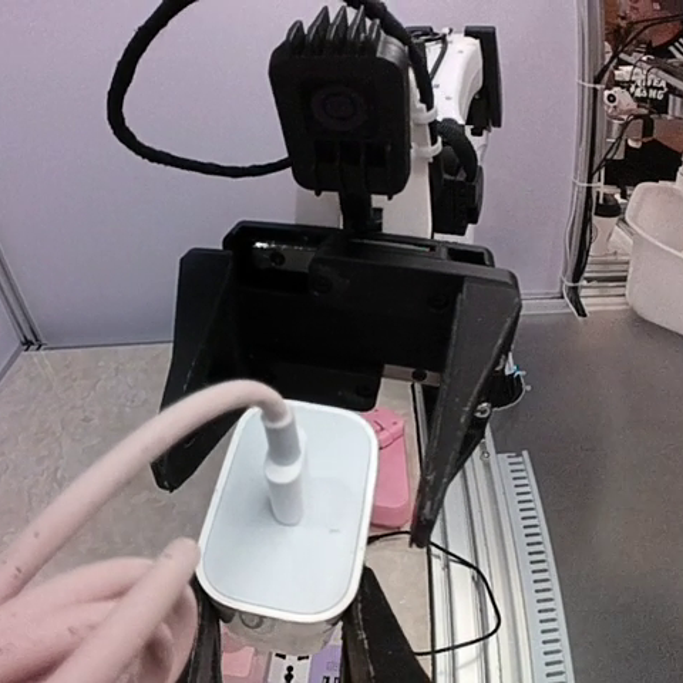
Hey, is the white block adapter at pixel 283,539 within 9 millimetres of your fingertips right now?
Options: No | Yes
No
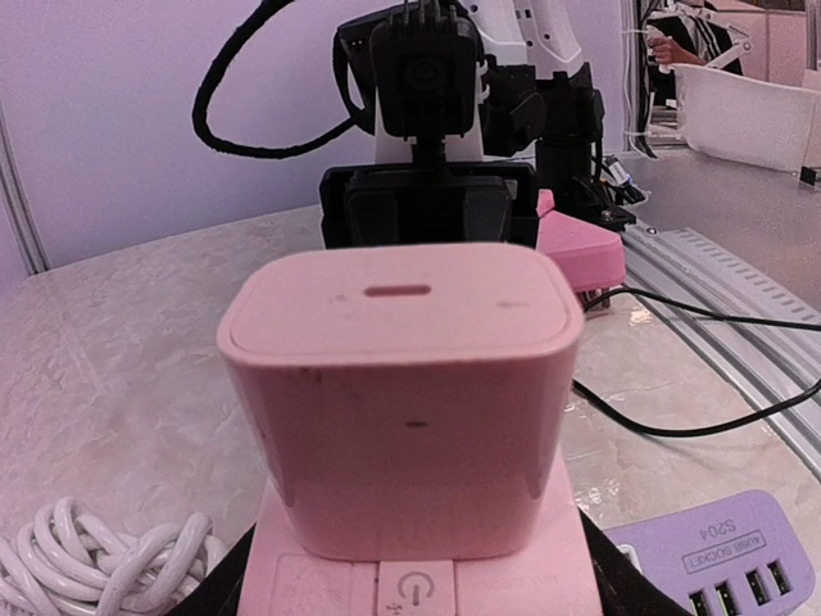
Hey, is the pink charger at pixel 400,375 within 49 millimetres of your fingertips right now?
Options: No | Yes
No
